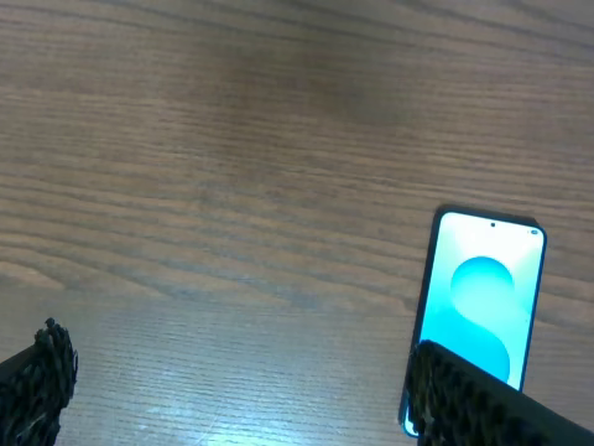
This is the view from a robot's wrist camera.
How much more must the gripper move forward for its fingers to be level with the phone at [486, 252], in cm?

16.8 centimetres

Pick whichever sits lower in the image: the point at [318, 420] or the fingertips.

the point at [318, 420]

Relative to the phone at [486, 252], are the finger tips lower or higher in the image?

lower

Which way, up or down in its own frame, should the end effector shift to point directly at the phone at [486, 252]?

down

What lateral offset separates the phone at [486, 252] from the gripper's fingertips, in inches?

6.7 inches right

